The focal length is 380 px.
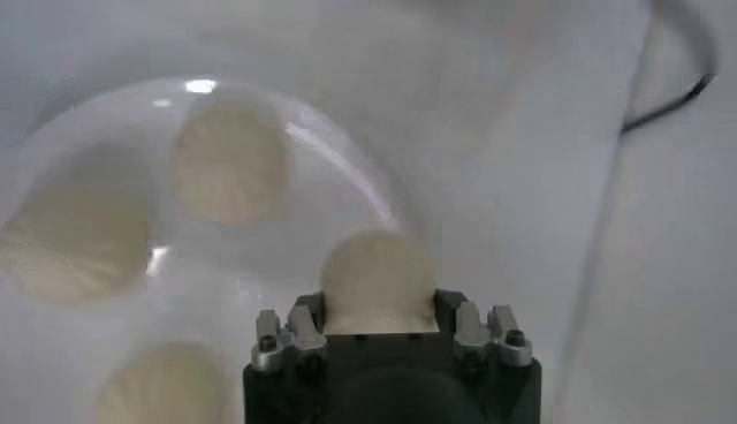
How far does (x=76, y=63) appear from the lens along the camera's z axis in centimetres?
27.8

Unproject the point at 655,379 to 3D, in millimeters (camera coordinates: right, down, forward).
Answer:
(292, 165, 385)

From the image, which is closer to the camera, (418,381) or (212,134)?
(418,381)

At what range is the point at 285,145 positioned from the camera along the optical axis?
292 mm

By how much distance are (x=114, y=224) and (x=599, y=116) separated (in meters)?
0.44

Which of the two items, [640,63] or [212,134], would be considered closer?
[212,134]

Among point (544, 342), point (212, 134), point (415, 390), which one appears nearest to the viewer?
point (415, 390)

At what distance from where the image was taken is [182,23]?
293mm

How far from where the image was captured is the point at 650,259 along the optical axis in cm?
38.2

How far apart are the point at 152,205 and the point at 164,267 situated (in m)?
0.05

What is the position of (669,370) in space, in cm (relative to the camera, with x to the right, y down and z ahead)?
(30.9, 15.7, 38.9)

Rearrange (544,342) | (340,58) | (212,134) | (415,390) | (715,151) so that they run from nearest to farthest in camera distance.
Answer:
(415,390) → (212,134) → (340,58) → (544,342) → (715,151)

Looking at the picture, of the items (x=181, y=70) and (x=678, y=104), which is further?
(x=678, y=104)

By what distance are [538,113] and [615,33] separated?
123 mm

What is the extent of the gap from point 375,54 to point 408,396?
284 mm

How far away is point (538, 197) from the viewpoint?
358 mm

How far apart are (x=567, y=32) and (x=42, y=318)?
1.643 feet

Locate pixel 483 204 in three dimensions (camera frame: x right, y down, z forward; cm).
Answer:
(10.2, -1.3, 34.6)

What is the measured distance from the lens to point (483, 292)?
34.6cm

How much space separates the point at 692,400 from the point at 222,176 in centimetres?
51.4

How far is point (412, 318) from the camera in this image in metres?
0.21

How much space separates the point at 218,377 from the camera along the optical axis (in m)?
0.29

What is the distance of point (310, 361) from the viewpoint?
0.472 feet
